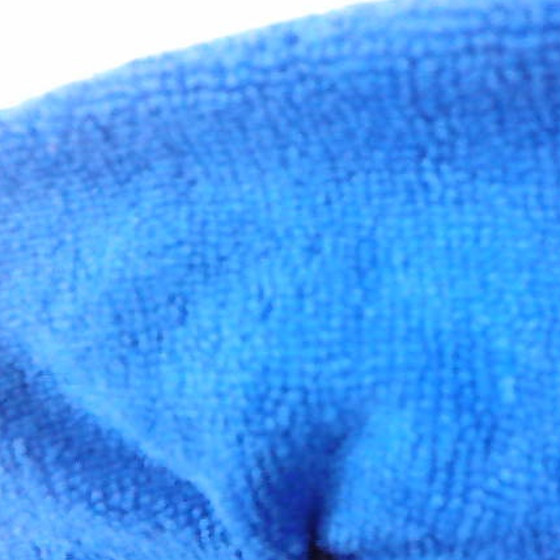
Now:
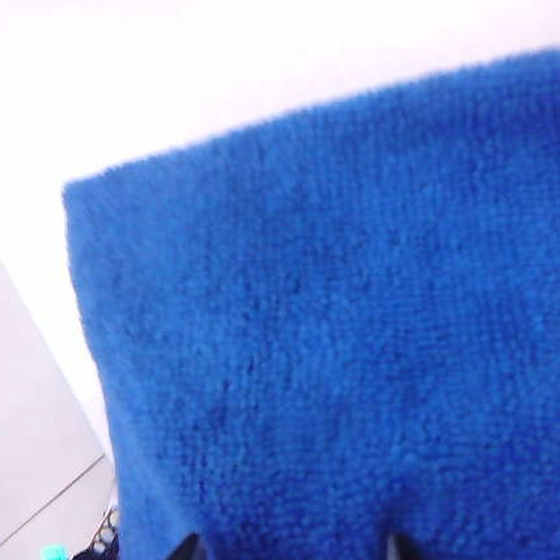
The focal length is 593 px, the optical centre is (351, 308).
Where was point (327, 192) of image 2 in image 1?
moved
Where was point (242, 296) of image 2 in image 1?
moved
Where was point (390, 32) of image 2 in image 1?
out of view
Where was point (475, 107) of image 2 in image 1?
moved
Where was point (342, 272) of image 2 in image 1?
moved
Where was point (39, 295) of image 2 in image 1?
out of view
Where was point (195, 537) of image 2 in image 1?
on the gripper
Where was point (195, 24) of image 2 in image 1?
out of view
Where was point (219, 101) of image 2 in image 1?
out of view
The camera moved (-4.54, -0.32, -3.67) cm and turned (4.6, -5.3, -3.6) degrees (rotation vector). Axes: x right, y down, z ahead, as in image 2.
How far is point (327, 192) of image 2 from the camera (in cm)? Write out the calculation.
Same point in image 1: it moved, so can't triangulate
Depth by eye ≈ 12.1 cm
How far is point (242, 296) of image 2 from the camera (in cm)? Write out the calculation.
Same point in image 1: it moved, so can't triangulate
Depth by eye ≈ 11.7 cm
